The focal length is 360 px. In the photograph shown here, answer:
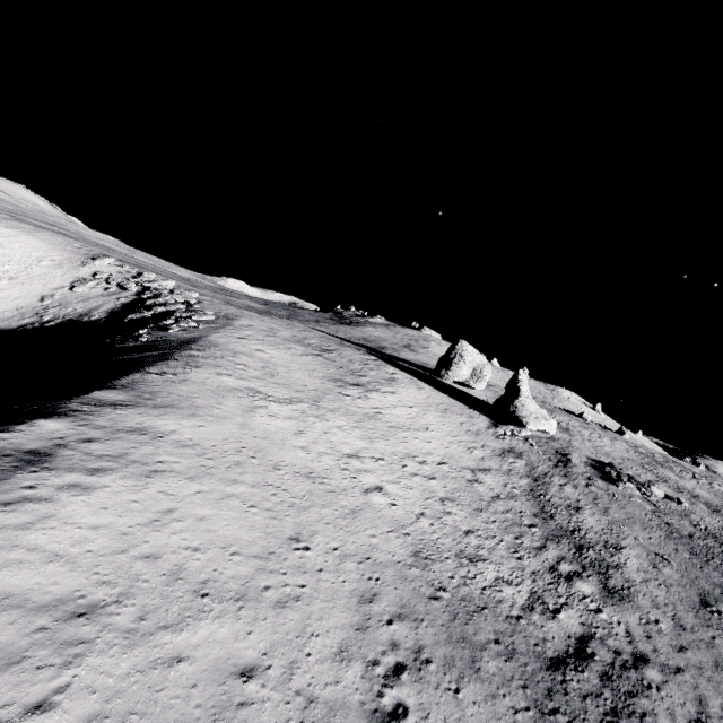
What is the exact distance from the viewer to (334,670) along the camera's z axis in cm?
1032

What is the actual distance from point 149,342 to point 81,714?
89.3ft

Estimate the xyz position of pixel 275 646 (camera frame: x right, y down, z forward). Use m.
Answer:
(-2.42, 8.00, 10.14)

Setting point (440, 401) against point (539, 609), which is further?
point (440, 401)

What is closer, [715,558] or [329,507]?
[329,507]

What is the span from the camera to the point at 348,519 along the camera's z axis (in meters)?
17.7

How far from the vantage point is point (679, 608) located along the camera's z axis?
1975 centimetres

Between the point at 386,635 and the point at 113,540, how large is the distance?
30.4ft

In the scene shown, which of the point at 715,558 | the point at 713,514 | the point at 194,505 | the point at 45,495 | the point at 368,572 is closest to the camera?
the point at 45,495

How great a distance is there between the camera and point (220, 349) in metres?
30.5

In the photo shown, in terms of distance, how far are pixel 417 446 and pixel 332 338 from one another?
3369 cm

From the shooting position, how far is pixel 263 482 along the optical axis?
17062mm

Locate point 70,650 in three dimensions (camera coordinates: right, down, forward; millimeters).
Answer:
(-6324, 6275, 7859)

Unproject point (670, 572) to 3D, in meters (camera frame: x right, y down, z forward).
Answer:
(19.42, 13.24, 22.72)

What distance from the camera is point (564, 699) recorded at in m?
12.6

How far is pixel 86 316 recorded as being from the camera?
1618 inches

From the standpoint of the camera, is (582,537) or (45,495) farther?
(582,537)

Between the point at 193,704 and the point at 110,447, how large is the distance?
391 inches

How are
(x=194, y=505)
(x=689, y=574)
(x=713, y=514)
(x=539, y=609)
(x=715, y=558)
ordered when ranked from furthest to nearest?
(x=713, y=514), (x=715, y=558), (x=689, y=574), (x=539, y=609), (x=194, y=505)

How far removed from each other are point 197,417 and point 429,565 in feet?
45.6

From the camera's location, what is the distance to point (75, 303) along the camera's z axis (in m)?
44.3

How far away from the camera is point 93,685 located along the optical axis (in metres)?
7.50

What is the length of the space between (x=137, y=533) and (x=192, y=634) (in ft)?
12.2
